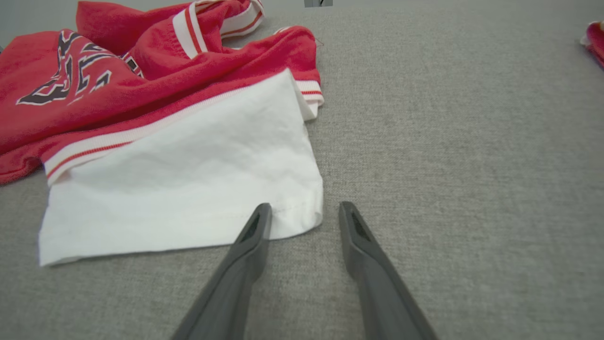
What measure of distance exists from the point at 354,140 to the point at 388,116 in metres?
0.03

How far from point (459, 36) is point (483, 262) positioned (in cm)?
18.8

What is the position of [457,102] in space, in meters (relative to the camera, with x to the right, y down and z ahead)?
(0.088, -0.048, 0.129)

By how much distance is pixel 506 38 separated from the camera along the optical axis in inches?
6.81

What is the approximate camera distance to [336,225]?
0.10m

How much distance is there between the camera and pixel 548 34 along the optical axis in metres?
0.17

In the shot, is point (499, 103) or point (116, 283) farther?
point (499, 103)

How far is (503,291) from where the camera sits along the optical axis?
0.255 ft

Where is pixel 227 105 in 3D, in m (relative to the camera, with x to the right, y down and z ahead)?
(-0.033, -0.038, 0.105)

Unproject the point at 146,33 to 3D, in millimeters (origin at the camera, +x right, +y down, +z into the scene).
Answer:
(-107, -107, 157)

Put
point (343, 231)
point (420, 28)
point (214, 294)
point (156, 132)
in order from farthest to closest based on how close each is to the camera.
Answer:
point (420, 28)
point (156, 132)
point (343, 231)
point (214, 294)

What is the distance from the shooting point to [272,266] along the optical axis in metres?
0.09

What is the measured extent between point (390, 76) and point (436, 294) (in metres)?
0.13

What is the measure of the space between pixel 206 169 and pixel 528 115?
0.17m

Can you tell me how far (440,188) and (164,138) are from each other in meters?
0.13

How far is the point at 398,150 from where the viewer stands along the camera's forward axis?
0.11m

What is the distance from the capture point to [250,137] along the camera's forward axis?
107 mm

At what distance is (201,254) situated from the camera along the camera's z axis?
3.81 inches

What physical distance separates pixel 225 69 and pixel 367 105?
87 millimetres

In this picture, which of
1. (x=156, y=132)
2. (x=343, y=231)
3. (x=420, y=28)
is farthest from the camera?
(x=420, y=28)

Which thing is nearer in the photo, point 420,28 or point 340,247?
point 340,247

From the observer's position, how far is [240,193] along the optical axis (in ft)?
0.35

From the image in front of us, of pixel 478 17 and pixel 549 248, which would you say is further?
pixel 478 17
